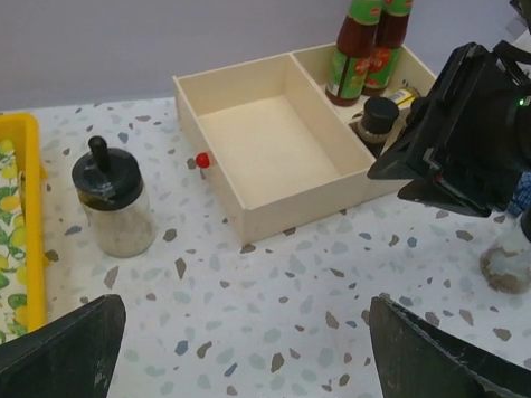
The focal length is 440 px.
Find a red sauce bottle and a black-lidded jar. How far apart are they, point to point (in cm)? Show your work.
Red sauce bottle: at (356, 40), depth ~ 56.3 cm
Black-lidded jar: at (107, 178), depth ~ 40.1 cm
Difference across the image ~ 32.9 cm
Depth difference = 56.3 - 40.1 = 16.2 cm
Distance = sqrt(difference across the image**2 + depth difference**2) = sqrt(32.9**2 + 16.2**2) = 36.7 cm
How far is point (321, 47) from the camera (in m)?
0.607
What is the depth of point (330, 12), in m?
0.618
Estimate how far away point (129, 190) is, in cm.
40.9
